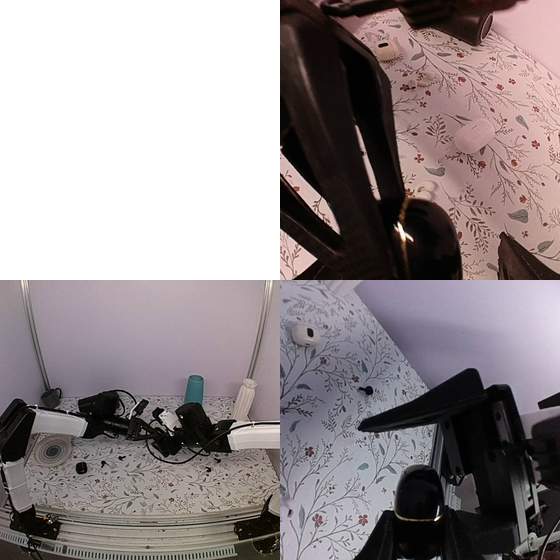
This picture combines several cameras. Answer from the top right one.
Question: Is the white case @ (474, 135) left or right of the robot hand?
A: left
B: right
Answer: B

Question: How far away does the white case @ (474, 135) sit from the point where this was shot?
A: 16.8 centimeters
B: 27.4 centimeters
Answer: B

